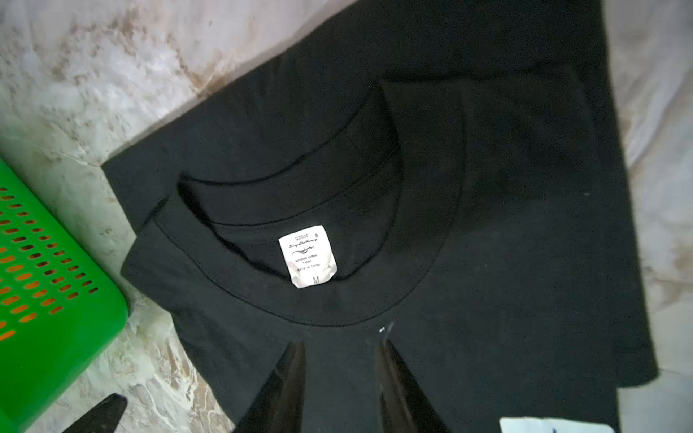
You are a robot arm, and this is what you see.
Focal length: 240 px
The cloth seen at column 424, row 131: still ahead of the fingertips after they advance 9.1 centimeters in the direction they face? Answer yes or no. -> no
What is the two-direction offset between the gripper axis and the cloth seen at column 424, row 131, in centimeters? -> Move the gripper 3.5 centimeters right and 7.1 centimeters up.
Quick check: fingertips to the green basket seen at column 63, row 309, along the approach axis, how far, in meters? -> Around 0.069 meters forward.
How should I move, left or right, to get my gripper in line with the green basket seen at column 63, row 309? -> Left.
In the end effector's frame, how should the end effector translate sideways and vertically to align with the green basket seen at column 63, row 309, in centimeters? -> Go 21.1 centimeters left and 5.3 centimeters down.
